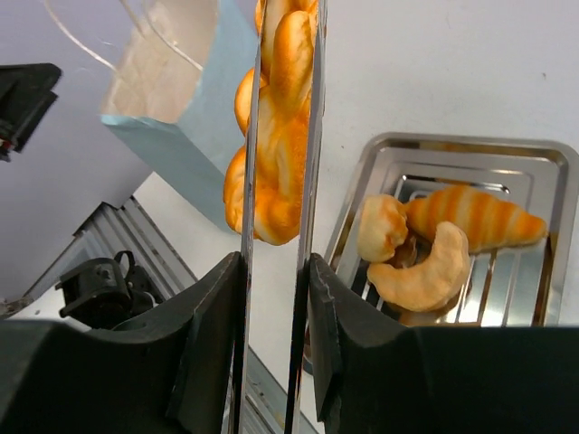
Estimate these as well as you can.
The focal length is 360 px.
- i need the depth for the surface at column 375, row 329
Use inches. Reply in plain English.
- From where the picture was taken, the surface at column 375, row 329 is about 2.9 in away.
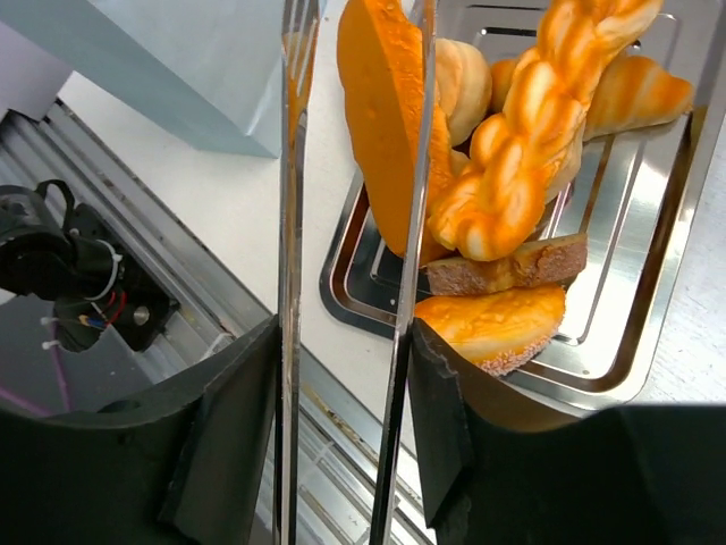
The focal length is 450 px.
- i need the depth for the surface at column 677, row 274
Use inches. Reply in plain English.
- From where the picture was taken, the surface at column 677, row 274 is about 12.1 in away.
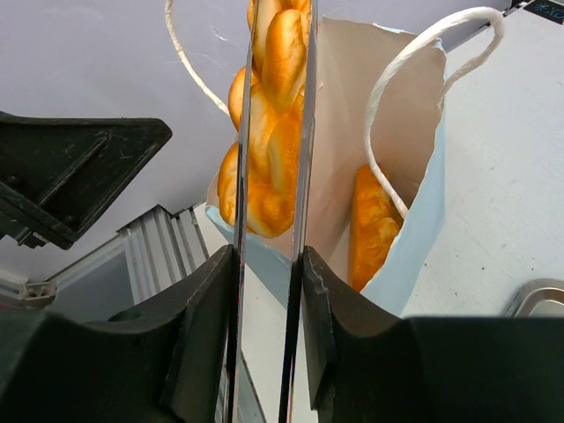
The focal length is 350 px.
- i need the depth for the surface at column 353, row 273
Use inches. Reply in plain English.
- From where the picture was taken, the surface at column 353, row 273 is about 10.7 in away.
